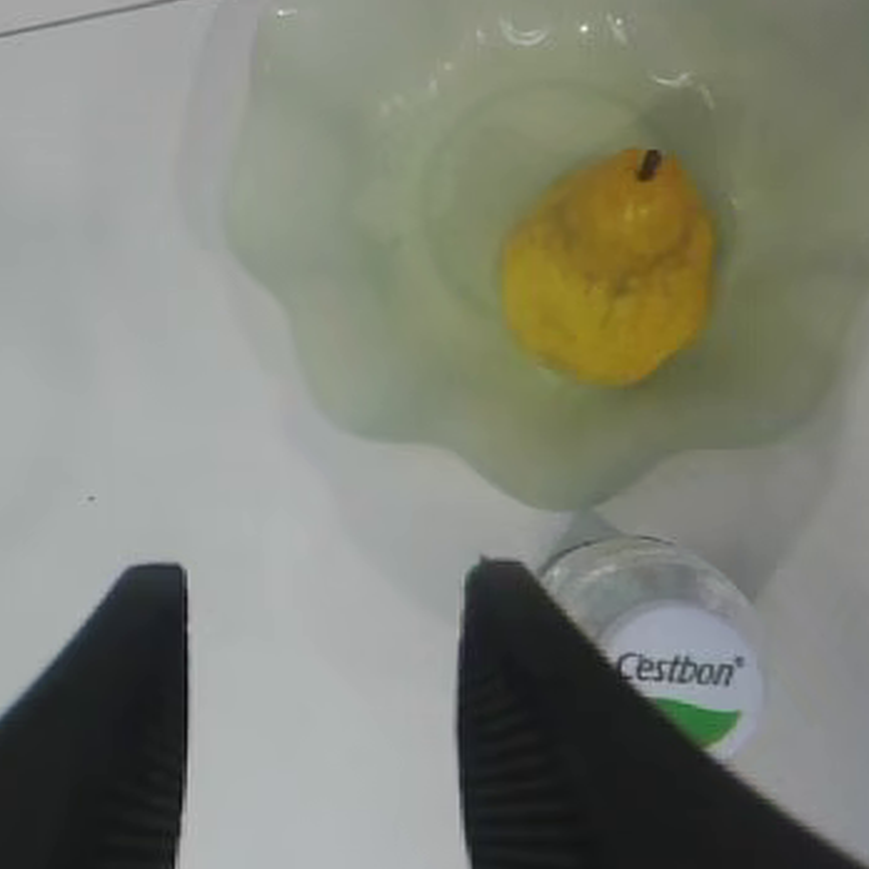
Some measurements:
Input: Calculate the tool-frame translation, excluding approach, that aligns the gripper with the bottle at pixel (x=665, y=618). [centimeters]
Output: 6.9 centimeters right, then 6.7 centimeters down
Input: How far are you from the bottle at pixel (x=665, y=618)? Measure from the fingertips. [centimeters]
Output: 14.2 centimeters
